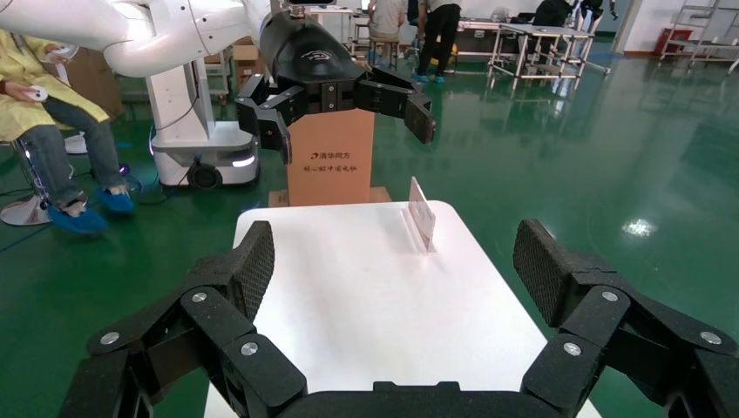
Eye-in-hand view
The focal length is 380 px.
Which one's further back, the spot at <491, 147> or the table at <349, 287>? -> spot at <491, 147>
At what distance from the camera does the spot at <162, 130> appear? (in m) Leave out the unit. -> 2.44
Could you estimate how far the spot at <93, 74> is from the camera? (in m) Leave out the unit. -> 3.26
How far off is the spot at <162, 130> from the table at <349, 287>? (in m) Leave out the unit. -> 2.22
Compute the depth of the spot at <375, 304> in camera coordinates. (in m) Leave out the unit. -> 0.74
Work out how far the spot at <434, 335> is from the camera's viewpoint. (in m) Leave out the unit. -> 0.68
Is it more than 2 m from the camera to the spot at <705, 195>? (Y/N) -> Y
